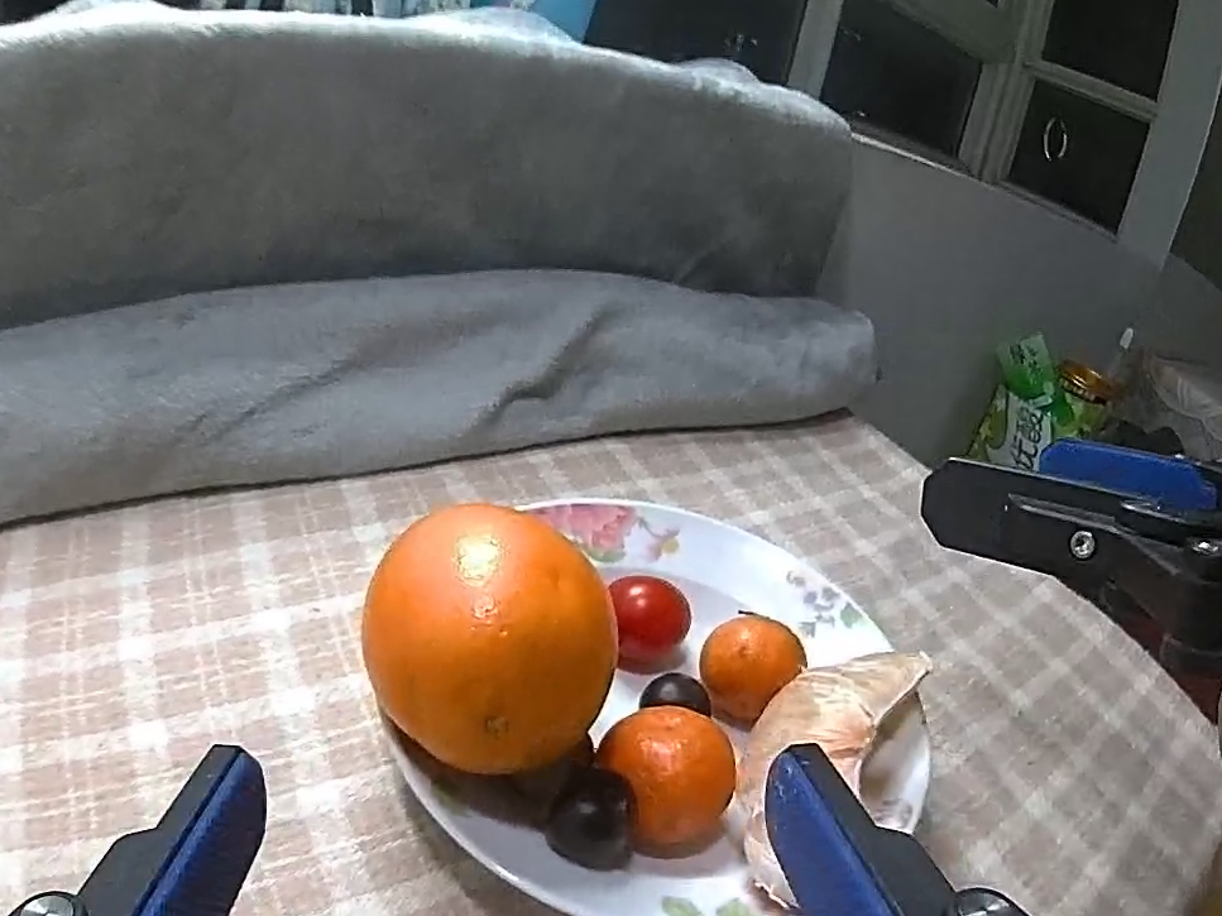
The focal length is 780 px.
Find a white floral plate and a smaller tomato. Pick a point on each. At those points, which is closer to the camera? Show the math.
White floral plate: pixel (703, 896), depth: about 18.0 cm
Smaller tomato: pixel (653, 615), depth: about 25.8 cm
Compare the depths: 18.0 < 25.8
Closer: white floral plate
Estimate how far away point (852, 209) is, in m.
0.461
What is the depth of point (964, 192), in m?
0.499
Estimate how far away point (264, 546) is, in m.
0.297
